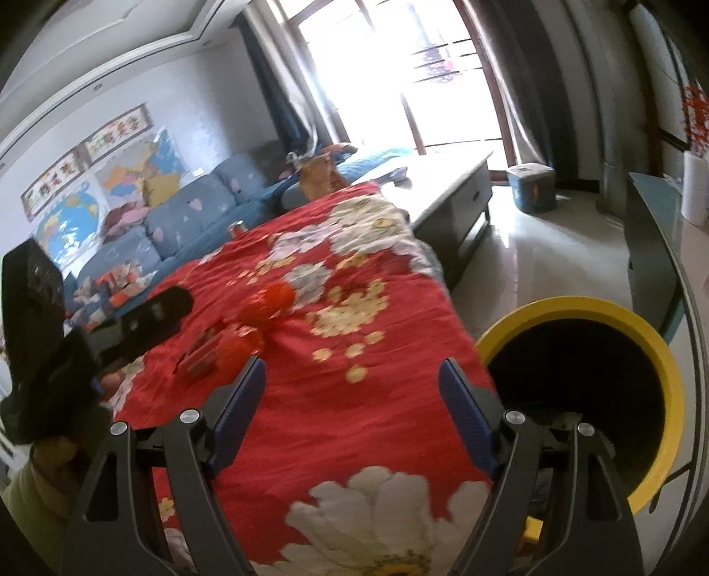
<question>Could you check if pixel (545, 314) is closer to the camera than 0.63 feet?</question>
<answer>no</answer>
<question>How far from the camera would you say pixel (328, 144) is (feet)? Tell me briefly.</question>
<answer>The camera is separated from pixel (328, 144) by 8.2 feet.</answer>
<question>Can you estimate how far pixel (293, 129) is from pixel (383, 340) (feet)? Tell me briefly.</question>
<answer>As the crow flies, pixel (383, 340) to pixel (293, 129) is 8.8 feet.</answer>
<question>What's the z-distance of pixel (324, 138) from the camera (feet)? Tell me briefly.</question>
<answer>Pixel (324, 138) lies at roughly 8.0 feet from the camera.</answer>
